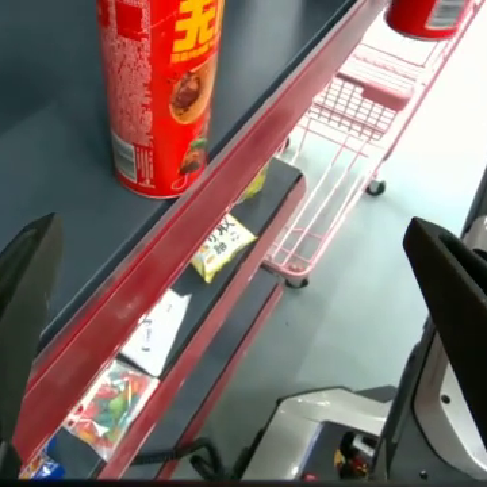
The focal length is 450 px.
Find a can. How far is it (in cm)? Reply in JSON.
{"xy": [157, 33], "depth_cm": 21.6}
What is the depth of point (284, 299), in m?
1.338
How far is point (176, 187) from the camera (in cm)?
30.5
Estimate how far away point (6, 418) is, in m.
0.088
